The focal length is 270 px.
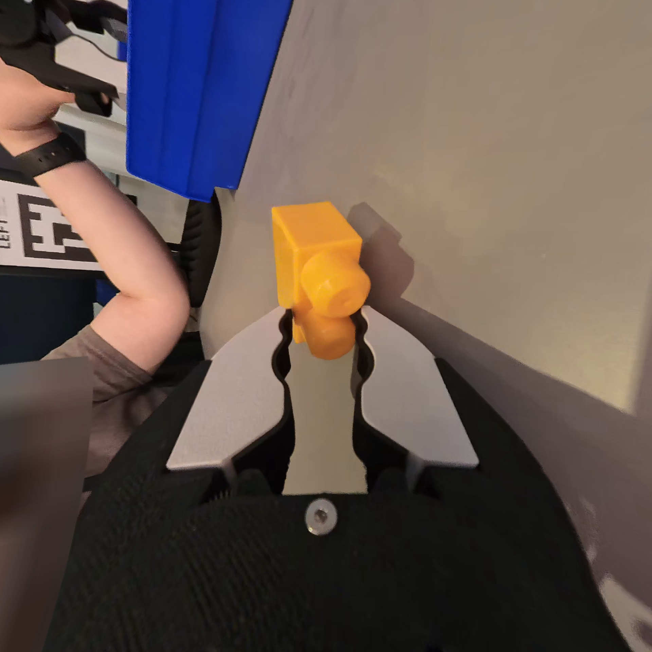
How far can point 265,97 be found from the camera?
9.93 inches

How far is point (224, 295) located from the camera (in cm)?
35.1

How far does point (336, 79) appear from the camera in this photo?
17.3cm

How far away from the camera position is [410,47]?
5.15 inches

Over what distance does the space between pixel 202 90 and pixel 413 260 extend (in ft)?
0.78

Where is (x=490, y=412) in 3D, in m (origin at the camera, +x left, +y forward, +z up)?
(-0.045, 0.075, -0.024)

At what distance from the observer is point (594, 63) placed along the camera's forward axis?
3.22 inches

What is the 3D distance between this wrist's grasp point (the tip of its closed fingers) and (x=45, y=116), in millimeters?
384

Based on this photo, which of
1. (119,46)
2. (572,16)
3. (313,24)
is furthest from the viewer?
(119,46)

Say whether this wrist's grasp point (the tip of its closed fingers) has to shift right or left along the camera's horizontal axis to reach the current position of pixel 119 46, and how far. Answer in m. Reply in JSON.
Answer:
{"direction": "left", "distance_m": 0.243}

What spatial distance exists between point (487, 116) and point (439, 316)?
0.08 metres

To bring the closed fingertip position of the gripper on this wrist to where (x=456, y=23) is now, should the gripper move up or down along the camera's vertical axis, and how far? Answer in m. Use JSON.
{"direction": "up", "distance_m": 0.119}

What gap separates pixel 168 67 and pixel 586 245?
0.29m

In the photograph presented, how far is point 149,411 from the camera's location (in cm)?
40.8

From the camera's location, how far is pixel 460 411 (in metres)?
0.08

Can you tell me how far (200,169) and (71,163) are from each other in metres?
0.19

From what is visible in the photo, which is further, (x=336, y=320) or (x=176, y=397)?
(x=336, y=320)

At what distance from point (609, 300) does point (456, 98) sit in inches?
3.86

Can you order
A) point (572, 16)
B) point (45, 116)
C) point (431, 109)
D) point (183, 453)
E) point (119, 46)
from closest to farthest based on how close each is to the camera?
point (183, 453) → point (572, 16) → point (431, 109) → point (45, 116) → point (119, 46)

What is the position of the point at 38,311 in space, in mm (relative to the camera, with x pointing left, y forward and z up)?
(1588, 1511, 80)

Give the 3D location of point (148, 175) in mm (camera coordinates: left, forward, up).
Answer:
(164, 253, 139)

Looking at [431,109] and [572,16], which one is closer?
[572,16]

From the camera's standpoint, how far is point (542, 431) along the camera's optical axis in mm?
94

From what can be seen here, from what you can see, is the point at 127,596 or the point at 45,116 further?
the point at 45,116

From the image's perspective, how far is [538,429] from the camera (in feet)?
0.31

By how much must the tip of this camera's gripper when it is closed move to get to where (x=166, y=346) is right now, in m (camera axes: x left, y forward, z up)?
(0.250, 0.286, -0.038)

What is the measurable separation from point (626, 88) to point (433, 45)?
82 mm
